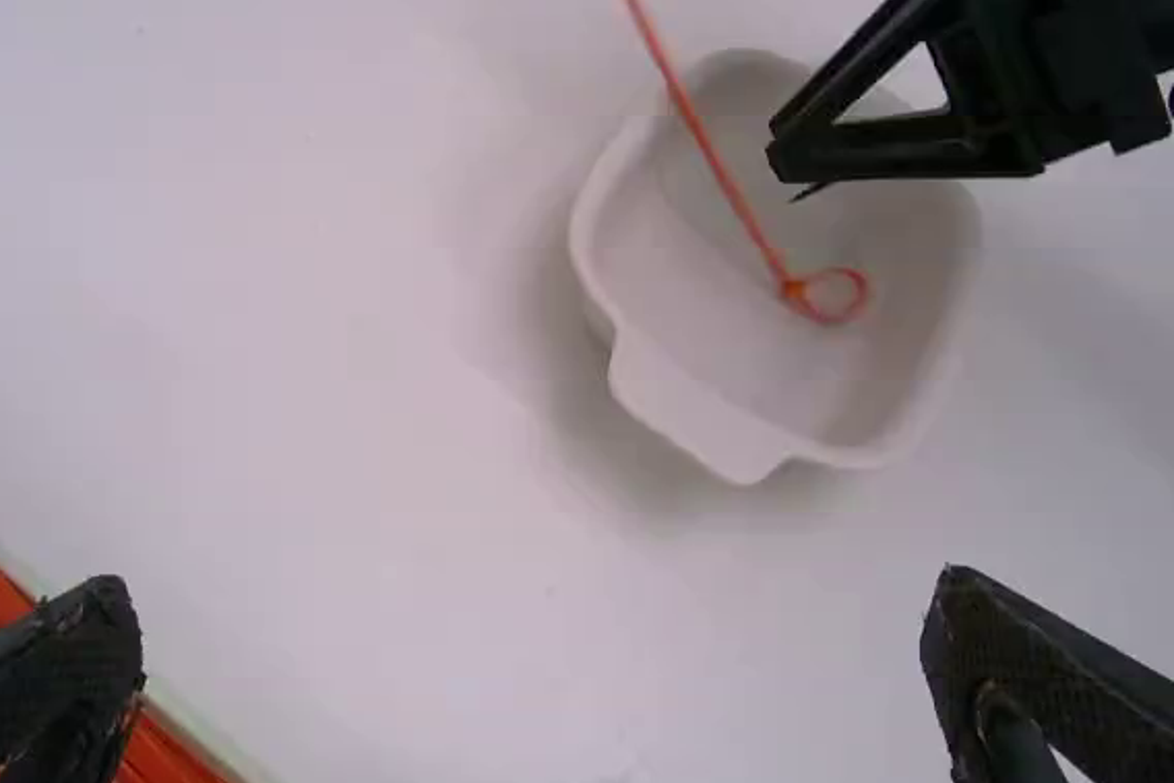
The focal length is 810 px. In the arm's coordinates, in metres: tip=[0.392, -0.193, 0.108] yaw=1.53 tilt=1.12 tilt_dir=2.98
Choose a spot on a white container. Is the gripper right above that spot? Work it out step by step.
White container: at (753, 387)
Where the gripper would land: (397, 781)
Offset right in the picture ≈ 0.122 m
Offset up in the picture ≈ 0.136 m
Picture right, in the arm's axes = (cos(yaw), sin(yaw)) = (cos(1.53), sin(1.53)) = (0.041, 0.999)
Picture up, in the arm's axes = (-sin(yaw), cos(yaw)) = (-0.999, 0.041)
Move = offset right × picture right + offset up × picture up = 0.122 × (0.041, 0.999) + 0.136 × (-0.999, 0.041) = (-0.131, 0.127) m
Goal = tip + move = (0.392, -0.193) + (-0.131, 0.127) = (0.261, -0.066) m
Distance to move = √((-0.131)² + 0.127²) = 0.182 m
Lined up (within 0.02 m)? 0.182 ≥ 0.02, so no
